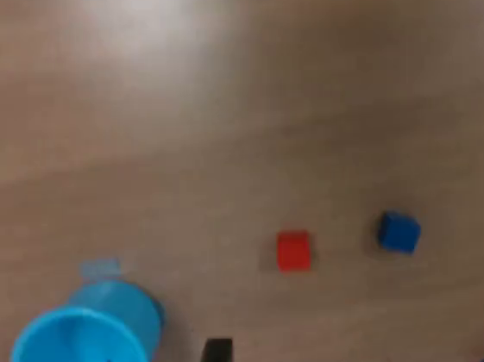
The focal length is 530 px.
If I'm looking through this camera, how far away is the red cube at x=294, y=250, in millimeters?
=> 411 mm
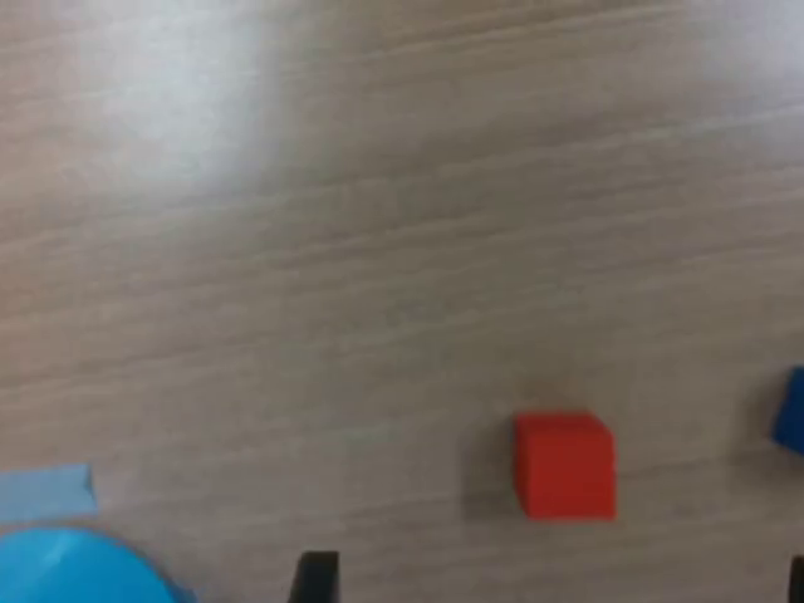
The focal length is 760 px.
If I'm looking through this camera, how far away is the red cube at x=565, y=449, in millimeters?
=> 220 mm
